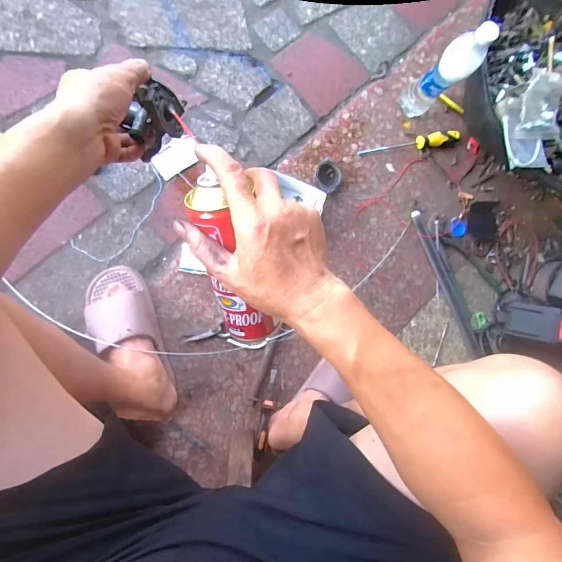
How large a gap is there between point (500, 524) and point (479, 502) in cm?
1.6

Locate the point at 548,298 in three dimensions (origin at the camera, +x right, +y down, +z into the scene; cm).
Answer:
(60.6, 4.0, 80.1)

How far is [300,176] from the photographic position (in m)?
0.73

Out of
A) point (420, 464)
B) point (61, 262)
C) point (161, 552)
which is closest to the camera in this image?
point (420, 464)

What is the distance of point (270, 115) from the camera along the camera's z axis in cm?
72.9

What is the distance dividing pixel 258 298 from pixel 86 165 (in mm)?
186

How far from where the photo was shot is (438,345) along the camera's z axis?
76.1 cm

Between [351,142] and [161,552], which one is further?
[351,142]

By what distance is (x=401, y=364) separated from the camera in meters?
0.27

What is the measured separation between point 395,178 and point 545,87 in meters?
0.29

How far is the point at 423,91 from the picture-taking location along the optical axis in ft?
2.33

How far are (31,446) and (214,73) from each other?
2.313 ft

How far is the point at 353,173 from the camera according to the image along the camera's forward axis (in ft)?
2.46

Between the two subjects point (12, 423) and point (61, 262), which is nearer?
point (12, 423)

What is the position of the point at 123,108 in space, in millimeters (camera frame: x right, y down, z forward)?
(-142, -155, 319)

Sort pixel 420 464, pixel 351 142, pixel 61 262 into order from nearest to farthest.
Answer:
1. pixel 420 464
2. pixel 61 262
3. pixel 351 142

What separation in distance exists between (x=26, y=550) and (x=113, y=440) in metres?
0.11

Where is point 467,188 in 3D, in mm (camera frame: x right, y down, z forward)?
(422, -209, 800)

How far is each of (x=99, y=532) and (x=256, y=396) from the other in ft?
1.19

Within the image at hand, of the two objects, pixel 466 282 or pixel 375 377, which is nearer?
pixel 375 377

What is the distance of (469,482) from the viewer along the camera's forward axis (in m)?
0.24

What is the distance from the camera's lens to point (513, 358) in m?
0.34

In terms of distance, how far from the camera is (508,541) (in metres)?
0.23
